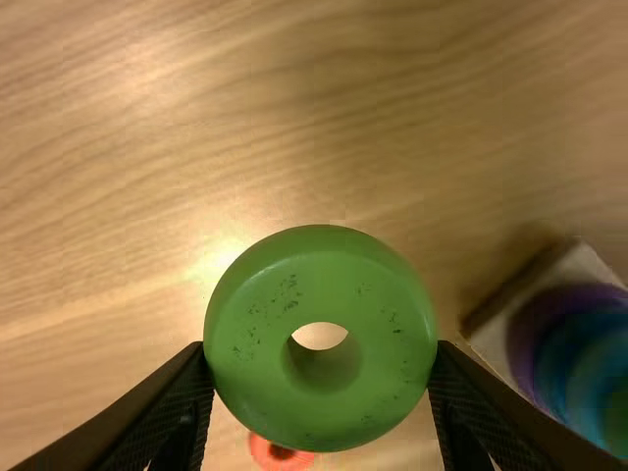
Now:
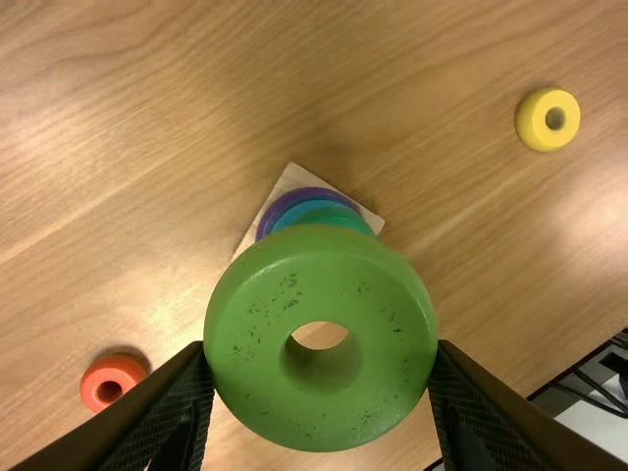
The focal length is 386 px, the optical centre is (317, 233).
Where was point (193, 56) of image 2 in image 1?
[497, 77]
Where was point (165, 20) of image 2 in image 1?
[479, 23]
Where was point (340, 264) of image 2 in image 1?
moved
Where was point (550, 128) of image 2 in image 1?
out of view
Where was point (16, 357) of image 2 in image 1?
hidden
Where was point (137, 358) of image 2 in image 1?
hidden
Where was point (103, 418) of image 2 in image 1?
on the gripper
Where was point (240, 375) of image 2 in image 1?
moved
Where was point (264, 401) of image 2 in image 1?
moved
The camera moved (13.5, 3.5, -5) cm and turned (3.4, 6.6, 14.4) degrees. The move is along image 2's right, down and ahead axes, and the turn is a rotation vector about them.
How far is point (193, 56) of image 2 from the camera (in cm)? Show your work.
Match in image 1: (497, 77)
Lens distortion: small
Corrected for the turn = (497, 77) rotated by (-3.4, -6.6, -14.4) degrees = (404, 77)
Parallax in x = 404 - 193 = 211 px
Pixels from centre = 404 - 317 = 87 px
Depth = (focal length * move right - pixels from centre * move ahead) / parallax = (386 * 13.5 - 87 * (-5)) / 211 = (5211 - (-435)) / 211 = 5646 / 211 = 26.8 cm
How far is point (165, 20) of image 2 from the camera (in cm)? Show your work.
Match in image 1: (479, 23)
Lens distortion: small
Corrected for the turn = (479, 23) rotated by (-3.4, -6.6, -14.4) degrees = (375, 32)
Parallax in x = 375 - 165 = 210 px
Pixels from centre = 375 - 317 = 58 px
Depth = (focal length * move right - pixels from centre * move ahead) / parallax = (386 * 13.5 - 58 * (-5)) / 210 = (5211 - (-290)) / 210 = 5501 / 210 = 26.2 cm
